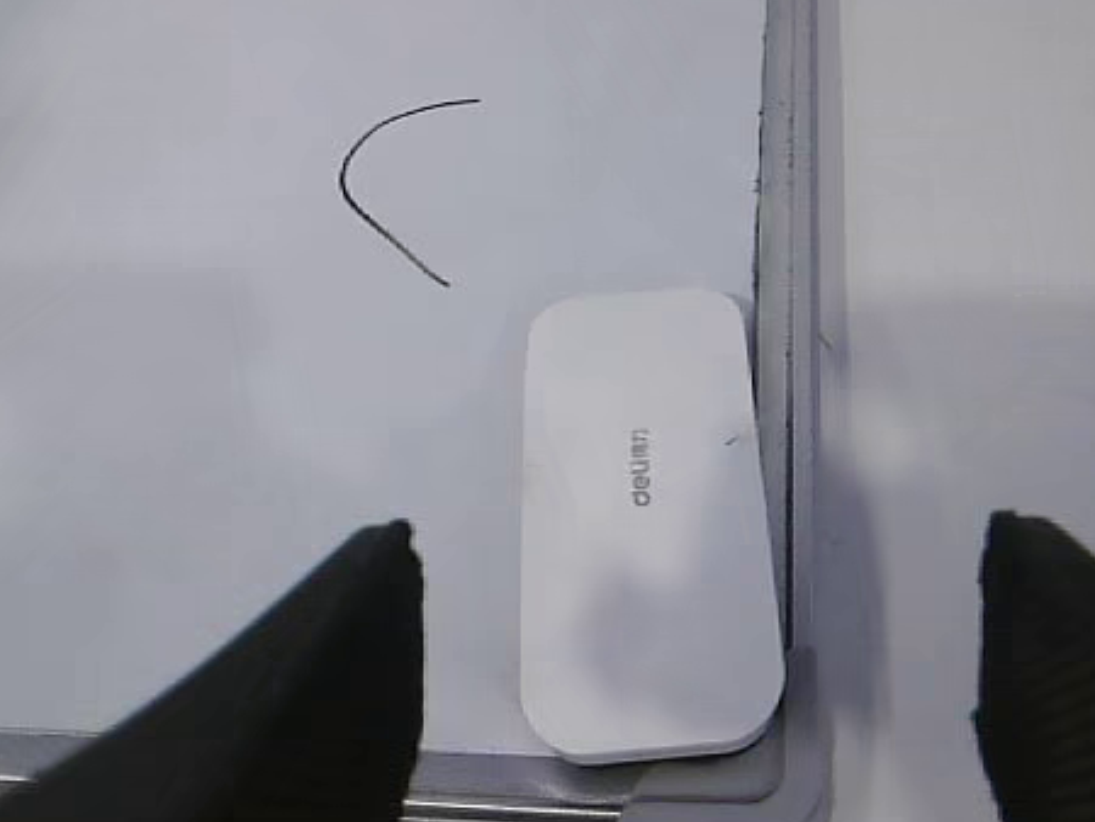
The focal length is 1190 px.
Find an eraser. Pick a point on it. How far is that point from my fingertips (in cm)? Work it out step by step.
Where the fingertips would meet: at (695, 595), depth ≈ 12.1 cm
Eraser: at (650, 521), depth ≈ 30.1 cm
Ahead = object depth − fingertip depth = 30.1 − 12.1 = 18.0 cm
Right of the fingertips ≈ -1.3 cm
Down from the fingertips ≈ 1.9 cm
Straight-line distance = √(ahead² + right² + down²) = √(18.0² + (-1.3)² + 1.9²) = 18.1 cm
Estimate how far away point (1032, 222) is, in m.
0.412
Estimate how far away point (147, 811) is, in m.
0.071
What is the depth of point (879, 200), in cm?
41.7
